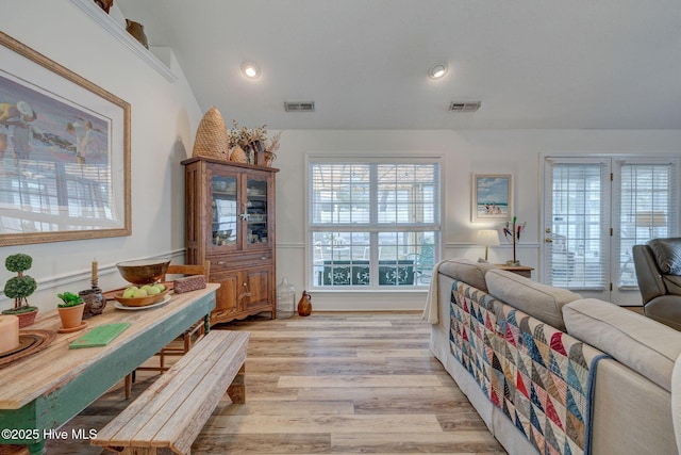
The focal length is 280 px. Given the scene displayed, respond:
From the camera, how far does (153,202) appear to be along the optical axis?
254 centimetres

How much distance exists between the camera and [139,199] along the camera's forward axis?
236cm

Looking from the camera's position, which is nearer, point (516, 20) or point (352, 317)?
point (516, 20)

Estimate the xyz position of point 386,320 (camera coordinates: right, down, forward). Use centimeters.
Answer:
(56, 112, 342)

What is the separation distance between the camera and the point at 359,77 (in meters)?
3.18

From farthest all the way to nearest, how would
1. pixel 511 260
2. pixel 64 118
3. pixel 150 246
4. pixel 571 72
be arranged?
pixel 511 260 → pixel 571 72 → pixel 150 246 → pixel 64 118

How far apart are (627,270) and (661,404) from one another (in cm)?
432

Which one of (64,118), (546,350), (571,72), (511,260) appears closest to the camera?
(546,350)

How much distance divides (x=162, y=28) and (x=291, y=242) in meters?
2.61

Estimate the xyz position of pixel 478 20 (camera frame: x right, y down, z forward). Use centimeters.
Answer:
(130, -195, 267)

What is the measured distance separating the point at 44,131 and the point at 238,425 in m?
1.97

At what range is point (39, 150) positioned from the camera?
1506 mm

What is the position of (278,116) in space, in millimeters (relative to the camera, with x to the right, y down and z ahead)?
(-792, -1408, 3594)

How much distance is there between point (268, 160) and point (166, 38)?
4.91ft

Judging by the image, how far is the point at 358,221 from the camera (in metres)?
3.88

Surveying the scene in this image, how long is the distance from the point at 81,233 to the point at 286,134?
2.57m

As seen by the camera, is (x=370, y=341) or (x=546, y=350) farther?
(x=370, y=341)

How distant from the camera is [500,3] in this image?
2.54 m

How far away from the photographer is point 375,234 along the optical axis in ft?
12.8

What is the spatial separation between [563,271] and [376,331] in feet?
9.30

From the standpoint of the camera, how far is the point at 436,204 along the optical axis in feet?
12.8

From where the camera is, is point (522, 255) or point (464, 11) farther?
point (522, 255)

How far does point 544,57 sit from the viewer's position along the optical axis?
9.71 feet
